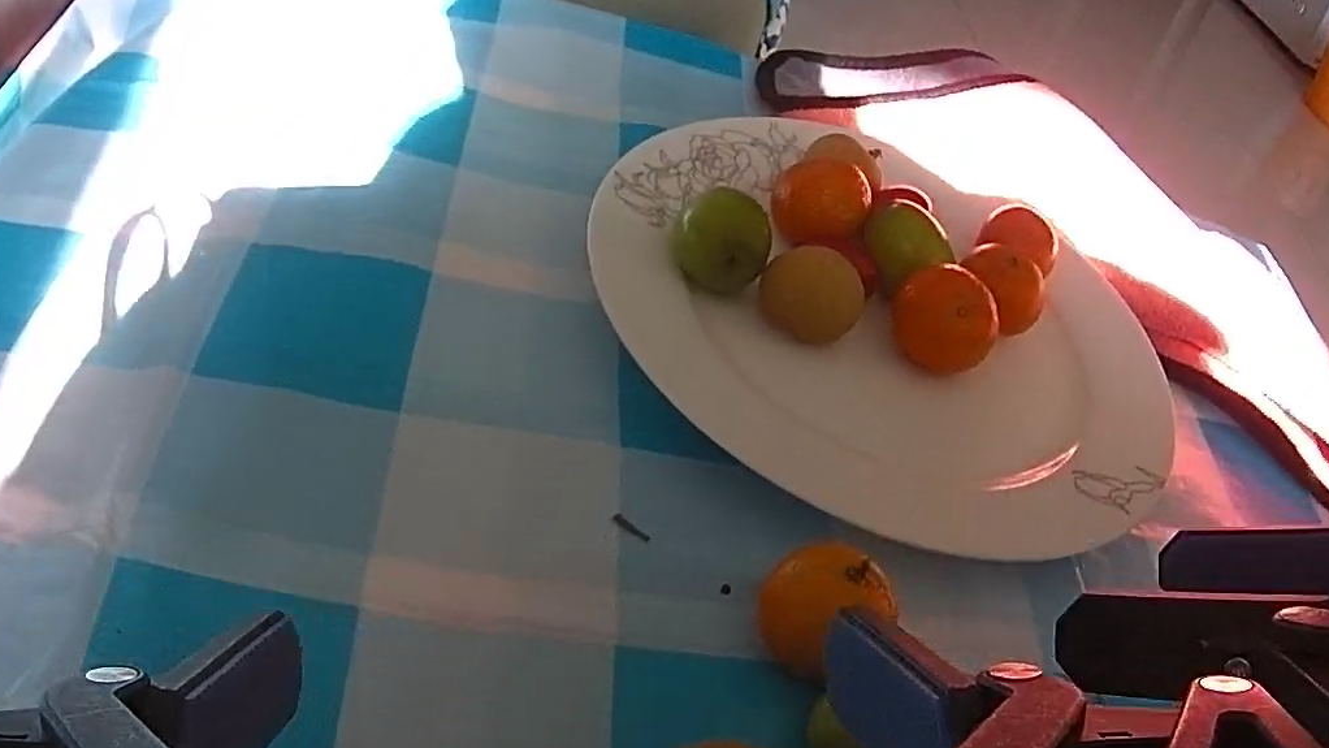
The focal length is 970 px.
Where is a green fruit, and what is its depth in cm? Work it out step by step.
Location: (719, 238)
Edges: (698, 287), (744, 194)
Size in the image = sqrt((744 - 698)^2 + (287 - 194)^2) = 104 px
Physical size ≈ 3.2 cm
Depth = focal length * physical size / size in the image = 970 * 3.2 / 104 = 29.8 cm
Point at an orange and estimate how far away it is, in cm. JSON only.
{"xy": [943, 315], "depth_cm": 27.0}
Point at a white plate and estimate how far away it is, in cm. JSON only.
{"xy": [1044, 450], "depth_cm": 26.7}
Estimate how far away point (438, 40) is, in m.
0.380
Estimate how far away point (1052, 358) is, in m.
0.301
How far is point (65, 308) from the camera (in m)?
0.247
